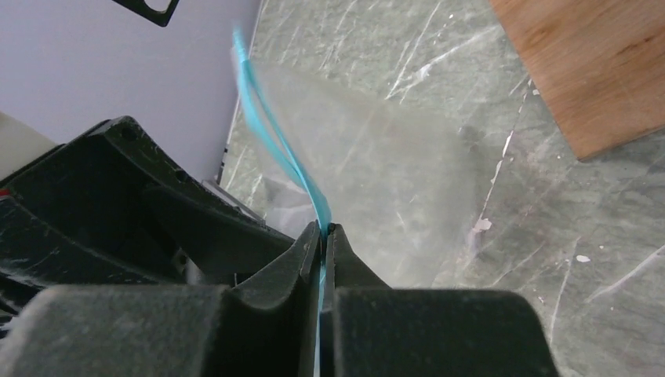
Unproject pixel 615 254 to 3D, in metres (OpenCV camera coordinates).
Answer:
(0.204, 0.050, 0.247)

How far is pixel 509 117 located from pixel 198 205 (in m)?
0.274

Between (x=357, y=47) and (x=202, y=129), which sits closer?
(x=357, y=47)

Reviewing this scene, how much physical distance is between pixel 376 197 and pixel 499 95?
168 millimetres

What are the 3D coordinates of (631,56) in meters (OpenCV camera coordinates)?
(0.210, -0.094, 0.241)

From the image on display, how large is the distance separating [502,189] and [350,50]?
0.271m

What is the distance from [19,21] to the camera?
18.67 inches

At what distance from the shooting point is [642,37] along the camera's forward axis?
238 mm

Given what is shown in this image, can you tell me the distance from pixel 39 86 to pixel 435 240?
1.996 ft

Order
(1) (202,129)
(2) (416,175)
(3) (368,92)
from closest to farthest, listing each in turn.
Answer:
(2) (416,175) < (3) (368,92) < (1) (202,129)

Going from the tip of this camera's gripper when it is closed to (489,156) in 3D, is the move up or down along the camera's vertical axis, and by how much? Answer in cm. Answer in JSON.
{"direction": "up", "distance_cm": 4.7}

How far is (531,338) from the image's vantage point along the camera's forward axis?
3.0cm

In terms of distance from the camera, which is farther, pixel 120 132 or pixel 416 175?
pixel 416 175

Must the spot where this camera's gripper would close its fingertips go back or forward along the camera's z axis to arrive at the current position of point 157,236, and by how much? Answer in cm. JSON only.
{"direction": "forward", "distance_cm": 3.5}

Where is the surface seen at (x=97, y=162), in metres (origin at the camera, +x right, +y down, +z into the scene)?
(-0.114, -0.011, 0.160)

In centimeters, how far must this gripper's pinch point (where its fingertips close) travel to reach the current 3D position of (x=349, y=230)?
28.4

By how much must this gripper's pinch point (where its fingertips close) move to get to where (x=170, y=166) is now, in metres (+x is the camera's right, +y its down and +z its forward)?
(-0.081, -0.029, 0.025)

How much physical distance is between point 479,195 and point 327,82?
0.270 meters

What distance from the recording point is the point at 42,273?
0.119 metres

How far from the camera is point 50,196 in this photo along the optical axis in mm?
142

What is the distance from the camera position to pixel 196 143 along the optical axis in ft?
2.264

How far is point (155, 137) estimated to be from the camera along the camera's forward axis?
63.5 centimetres

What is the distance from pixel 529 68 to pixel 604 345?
223mm

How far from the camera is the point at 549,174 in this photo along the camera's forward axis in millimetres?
282

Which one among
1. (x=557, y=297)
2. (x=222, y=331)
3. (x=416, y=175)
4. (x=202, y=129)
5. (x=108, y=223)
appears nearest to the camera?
(x=222, y=331)

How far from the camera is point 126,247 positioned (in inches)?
6.61

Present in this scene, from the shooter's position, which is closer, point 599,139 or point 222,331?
point 222,331
